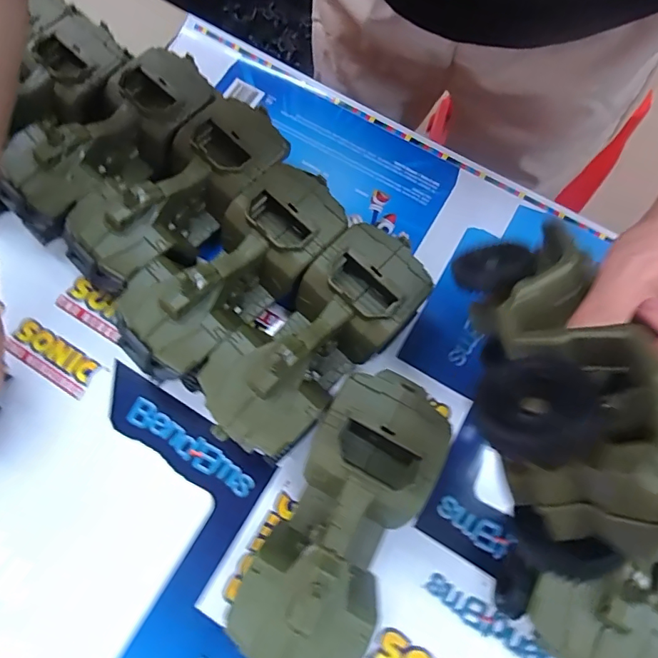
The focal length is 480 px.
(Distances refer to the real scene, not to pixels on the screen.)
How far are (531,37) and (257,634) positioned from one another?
50.1cm

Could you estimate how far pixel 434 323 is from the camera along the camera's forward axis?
0.402 meters

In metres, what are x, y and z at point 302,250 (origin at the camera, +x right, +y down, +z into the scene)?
(-0.020, -0.060, 0.346)

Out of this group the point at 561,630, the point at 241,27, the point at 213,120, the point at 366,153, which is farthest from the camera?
the point at 241,27

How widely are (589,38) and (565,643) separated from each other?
17.79 inches

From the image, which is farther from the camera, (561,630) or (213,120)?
(213,120)

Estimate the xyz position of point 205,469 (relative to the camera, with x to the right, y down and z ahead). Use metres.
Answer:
(-0.091, 0.100, 0.363)

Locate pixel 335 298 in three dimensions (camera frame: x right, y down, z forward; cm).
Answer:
(0.4, -2.4, 33.6)

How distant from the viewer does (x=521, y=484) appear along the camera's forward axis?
0.192m

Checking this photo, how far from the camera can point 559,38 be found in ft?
1.319

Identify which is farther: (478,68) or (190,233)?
(478,68)

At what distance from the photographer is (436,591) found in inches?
13.91

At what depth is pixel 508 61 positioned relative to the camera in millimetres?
428

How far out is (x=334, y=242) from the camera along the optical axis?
0.347 m

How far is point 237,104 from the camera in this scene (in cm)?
37.5

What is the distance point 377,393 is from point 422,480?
0.192 feet

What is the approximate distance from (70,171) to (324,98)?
0.247m

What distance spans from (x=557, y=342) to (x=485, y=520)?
21.5 centimetres

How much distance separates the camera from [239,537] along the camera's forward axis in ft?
1.163

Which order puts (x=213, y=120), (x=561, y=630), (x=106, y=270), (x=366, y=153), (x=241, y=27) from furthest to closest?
(x=241, y=27) → (x=366, y=153) → (x=213, y=120) → (x=106, y=270) → (x=561, y=630)

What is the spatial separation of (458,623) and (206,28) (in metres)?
0.562

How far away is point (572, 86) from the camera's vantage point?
425mm

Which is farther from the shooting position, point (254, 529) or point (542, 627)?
point (254, 529)
